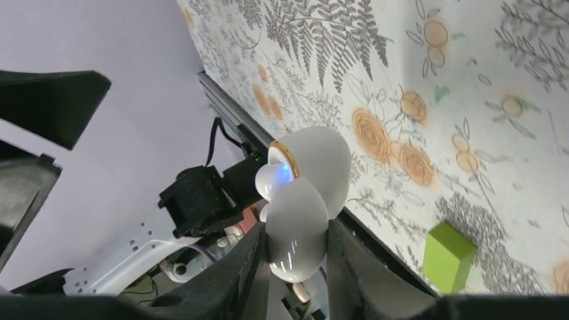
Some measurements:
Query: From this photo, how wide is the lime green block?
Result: approx. 2.7 cm
